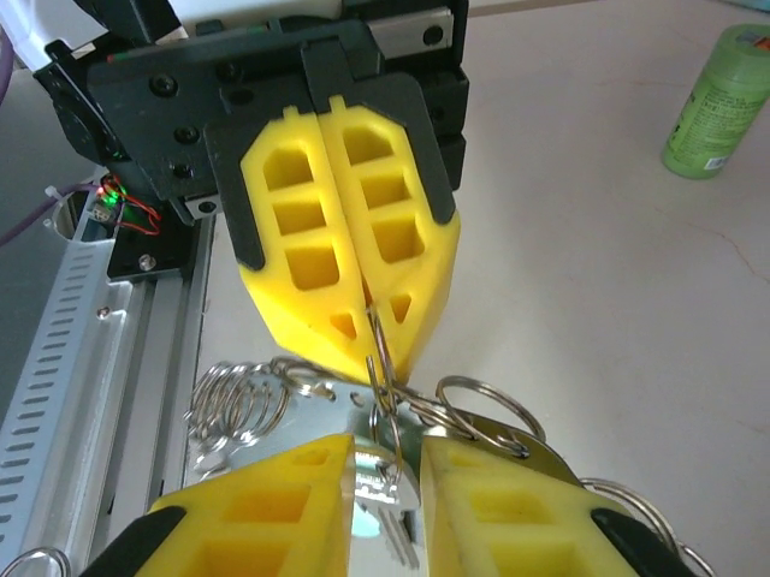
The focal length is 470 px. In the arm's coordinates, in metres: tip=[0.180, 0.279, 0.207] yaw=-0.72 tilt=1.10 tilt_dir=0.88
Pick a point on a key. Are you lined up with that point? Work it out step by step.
Key: pixel (389, 501)
Where the gripper would land if it went straight down: (391, 472)
Offset right in the picture: about -0.001 m
Offset up in the picture: about -0.003 m
Picture right, in the arm's axes = (cos(yaw), sin(yaw)) = (cos(-0.72), sin(-0.72)) = (0.752, -0.659)
Picture up, in the arm's axes = (-sin(yaw), cos(yaw)) = (0.659, 0.752)
Move = offset right * picture right + offset up * picture up = -0.001 * (0.752, -0.659) + (-0.003) * (0.659, 0.752) = (-0.003, -0.002) m
New position = tip + move = (0.180, 0.279) + (-0.003, -0.002) = (0.177, 0.277) m
Distance to move = sqrt((-0.003)^2 + (-0.002)^2) = 0.004 m
Lined up (within 0.02 m)? 0.004 < 0.02, so yes
